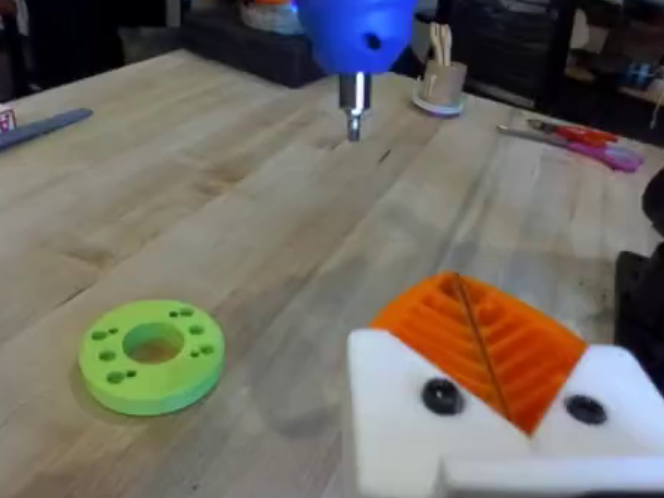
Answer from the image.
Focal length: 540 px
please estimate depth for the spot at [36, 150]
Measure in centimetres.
57.1 centimetres
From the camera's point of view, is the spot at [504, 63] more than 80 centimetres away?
Yes
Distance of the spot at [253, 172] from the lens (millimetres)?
601 millimetres
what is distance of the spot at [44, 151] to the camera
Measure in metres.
0.570 metres
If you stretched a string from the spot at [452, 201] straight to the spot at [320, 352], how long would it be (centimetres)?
29.4 centimetres
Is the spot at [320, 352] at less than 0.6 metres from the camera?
Yes
